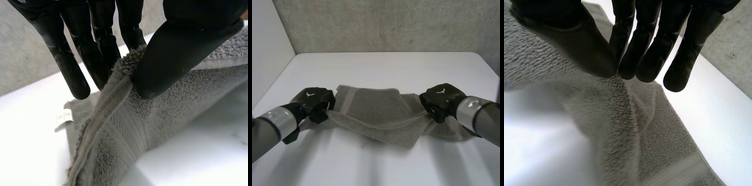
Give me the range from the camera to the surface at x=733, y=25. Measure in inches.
22.1

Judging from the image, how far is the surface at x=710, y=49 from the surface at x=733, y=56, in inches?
3.5

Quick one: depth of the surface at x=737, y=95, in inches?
22.2

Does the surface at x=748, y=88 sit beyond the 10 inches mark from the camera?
Yep

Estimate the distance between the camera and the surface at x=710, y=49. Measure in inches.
25.2

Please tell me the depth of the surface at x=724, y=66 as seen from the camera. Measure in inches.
24.6

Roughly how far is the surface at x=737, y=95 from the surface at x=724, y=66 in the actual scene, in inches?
5.1

